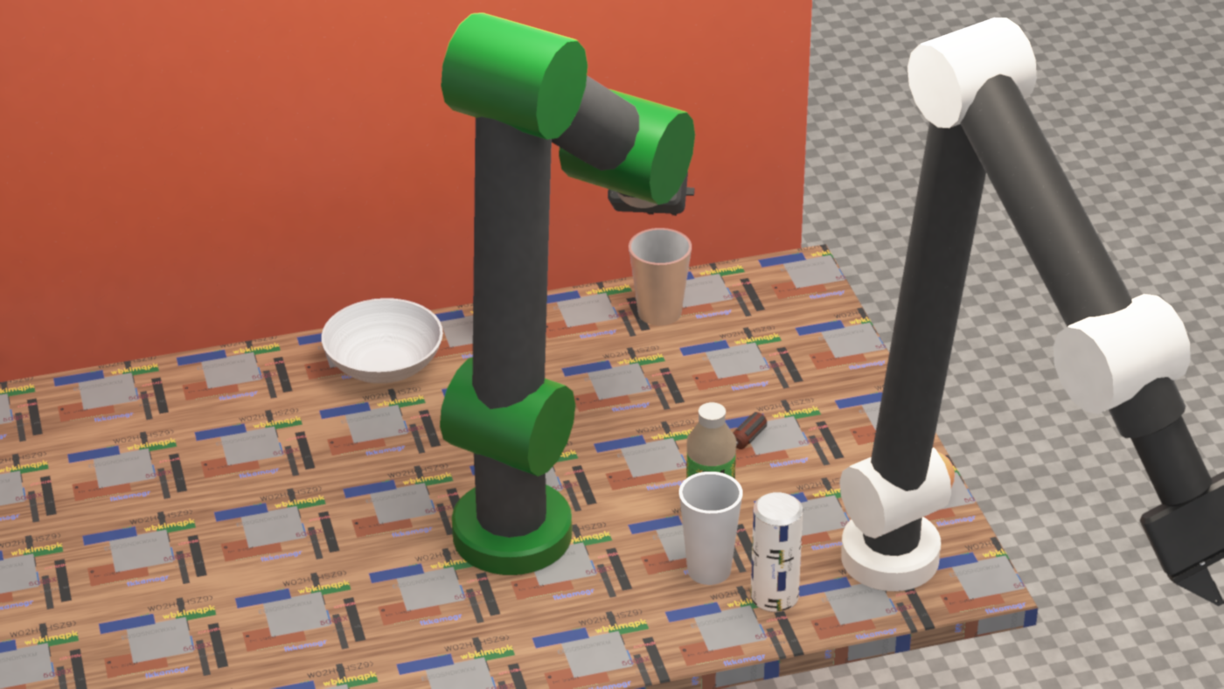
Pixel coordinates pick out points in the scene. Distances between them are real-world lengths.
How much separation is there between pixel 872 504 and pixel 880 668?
1.144 m

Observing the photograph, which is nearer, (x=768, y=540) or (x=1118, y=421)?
(x=1118, y=421)

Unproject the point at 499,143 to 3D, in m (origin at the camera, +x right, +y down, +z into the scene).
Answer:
(-0.114, -0.203, 2.770)

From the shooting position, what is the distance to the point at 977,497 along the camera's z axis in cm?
436.8

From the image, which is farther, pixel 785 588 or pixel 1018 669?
pixel 1018 669

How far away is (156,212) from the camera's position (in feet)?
11.150

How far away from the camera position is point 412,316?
3.384 m

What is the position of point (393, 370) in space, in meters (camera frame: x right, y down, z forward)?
(-0.261, 0.031, 3.275)

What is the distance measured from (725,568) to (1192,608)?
1.368m

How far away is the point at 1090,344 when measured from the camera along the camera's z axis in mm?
2434

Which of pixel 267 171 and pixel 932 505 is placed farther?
pixel 267 171

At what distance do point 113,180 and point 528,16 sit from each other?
21.55 inches

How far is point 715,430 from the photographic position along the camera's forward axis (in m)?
3.059

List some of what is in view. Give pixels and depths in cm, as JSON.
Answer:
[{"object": "cup", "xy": [659, 274], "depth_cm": 335.8}]

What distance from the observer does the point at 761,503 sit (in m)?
2.945

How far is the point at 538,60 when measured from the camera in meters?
2.708

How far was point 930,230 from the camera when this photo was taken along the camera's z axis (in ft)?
8.908

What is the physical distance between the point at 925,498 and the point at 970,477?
145.0 cm
